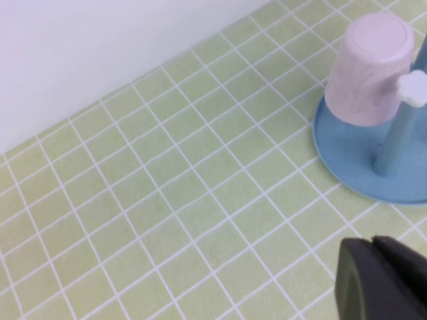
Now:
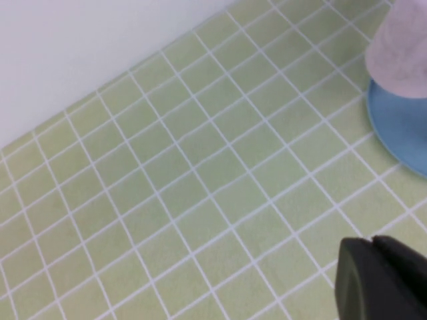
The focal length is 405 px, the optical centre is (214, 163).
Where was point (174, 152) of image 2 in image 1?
[141, 174]
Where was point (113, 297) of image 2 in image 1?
[79, 311]
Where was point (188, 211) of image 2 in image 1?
[153, 228]
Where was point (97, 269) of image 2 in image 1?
[63, 285]
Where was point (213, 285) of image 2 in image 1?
[175, 296]
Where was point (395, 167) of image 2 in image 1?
[337, 186]
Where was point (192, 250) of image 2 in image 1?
[156, 264]
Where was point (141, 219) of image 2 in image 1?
[108, 236]
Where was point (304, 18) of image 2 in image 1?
[259, 58]
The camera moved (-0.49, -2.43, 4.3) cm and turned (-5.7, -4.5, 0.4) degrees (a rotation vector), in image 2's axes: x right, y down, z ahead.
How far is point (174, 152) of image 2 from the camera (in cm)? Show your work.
In image 1: (141, 174)
Lens distortion: small
Without the rotation = (141, 174) rotated by (5.7, 4.5, -0.4) degrees = (173, 134)
Parallax in y = 134 - 152 = -18 px
Pixels from centre = 134 - 163 = -29 px
Depth = (focal length × move down - pixels from centre × move ahead) / parallax = (405 × (-2.43) - (-29) × 4.3) / (-18) = (-984.15 - (-124.7)) / (-18) = -859.45 / (-18) = 47.7 cm
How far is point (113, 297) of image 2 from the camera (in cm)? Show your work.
In image 1: (79, 311)
Lens distortion: small
Without the rotation = (79, 311) rotated by (5.7, 4.5, -0.4) degrees = (118, 265)
Parallax in y = 265 - 297 = -32 px
Pixels from centre = 265 - 163 = 102 px
Depth = (focal length × move down - pixels from centre × move ahead) / parallax = (405 × (-2.43) - 102 × 4.3) / (-32) = (-984.15 - 438.6) / (-32) = -1422.75 / (-32) = 44.5 cm
